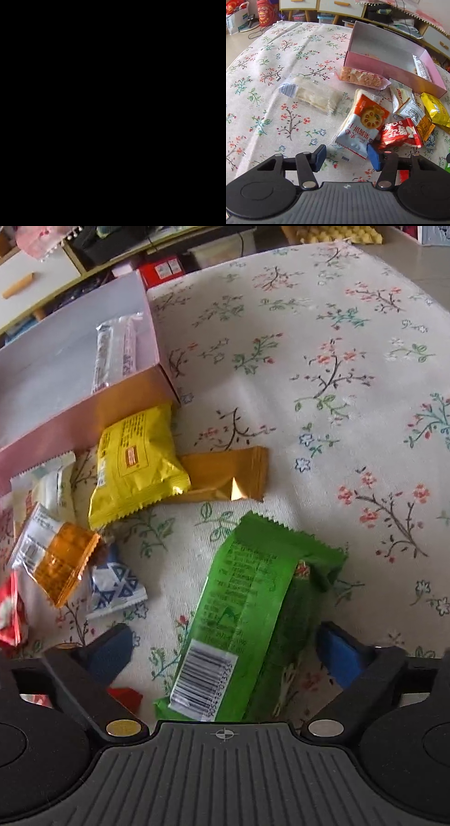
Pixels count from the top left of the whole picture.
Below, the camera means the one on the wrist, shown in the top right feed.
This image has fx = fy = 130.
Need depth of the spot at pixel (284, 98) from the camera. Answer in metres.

approximately 0.19 m

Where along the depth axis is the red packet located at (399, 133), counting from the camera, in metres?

approximately 0.16 m

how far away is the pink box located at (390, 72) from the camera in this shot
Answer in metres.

approximately 0.22 m

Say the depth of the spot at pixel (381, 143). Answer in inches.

approximately 6 in

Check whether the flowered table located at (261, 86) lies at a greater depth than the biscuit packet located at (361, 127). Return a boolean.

true

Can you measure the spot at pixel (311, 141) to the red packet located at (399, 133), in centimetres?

approximately 12 cm

